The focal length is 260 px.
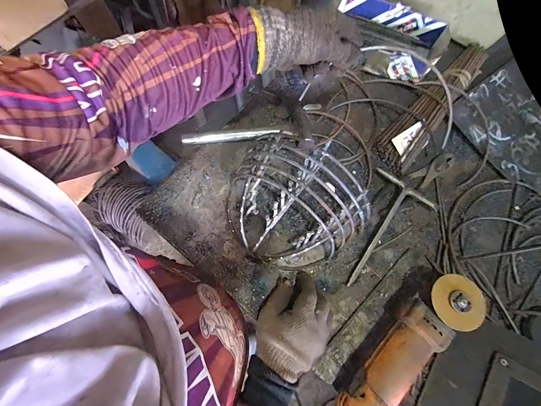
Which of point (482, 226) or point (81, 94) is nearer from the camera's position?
point (81, 94)

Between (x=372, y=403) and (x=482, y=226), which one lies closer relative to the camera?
(x=372, y=403)

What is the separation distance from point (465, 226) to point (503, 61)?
0.416 metres

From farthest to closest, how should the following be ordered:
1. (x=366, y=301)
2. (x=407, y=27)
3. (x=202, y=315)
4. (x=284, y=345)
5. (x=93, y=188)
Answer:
(x=93, y=188) > (x=407, y=27) > (x=366, y=301) > (x=284, y=345) > (x=202, y=315)

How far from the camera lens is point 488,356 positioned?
38.6 cm

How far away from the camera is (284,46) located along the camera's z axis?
31.4 centimetres

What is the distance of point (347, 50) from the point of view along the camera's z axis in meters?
0.344

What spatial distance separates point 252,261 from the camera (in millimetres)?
439

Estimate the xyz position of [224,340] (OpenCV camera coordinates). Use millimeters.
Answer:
(-55, 165, 309)

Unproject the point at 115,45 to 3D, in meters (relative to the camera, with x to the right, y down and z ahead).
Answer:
(-0.157, -0.159, 0.260)

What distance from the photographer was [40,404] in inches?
5.51

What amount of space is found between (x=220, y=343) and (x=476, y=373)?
0.382m

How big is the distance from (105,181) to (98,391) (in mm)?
1331

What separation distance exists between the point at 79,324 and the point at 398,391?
0.381 meters

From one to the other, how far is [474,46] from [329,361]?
28.74 inches

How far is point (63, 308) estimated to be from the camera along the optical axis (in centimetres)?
16.0

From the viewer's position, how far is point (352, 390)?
34.7cm

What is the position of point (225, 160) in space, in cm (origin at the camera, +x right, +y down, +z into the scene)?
(-8.5, -8.0, 49.2)

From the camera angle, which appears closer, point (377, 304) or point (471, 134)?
point (377, 304)

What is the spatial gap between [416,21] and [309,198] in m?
0.478

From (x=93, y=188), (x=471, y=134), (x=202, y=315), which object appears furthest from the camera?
(x=93, y=188)

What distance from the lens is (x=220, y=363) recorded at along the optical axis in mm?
284

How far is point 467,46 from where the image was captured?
595 millimetres
